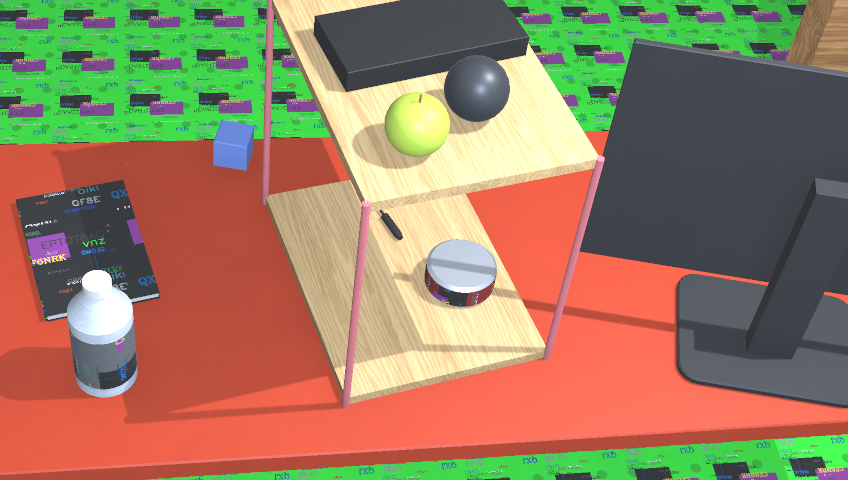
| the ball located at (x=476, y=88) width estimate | 0.06 meters. |
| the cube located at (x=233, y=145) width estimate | 0.05 meters. |
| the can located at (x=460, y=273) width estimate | 0.08 meters. |
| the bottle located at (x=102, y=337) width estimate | 0.07 meters. |
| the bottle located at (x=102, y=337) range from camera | 1.45 meters. |
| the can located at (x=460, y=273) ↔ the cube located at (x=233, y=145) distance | 0.35 meters. |
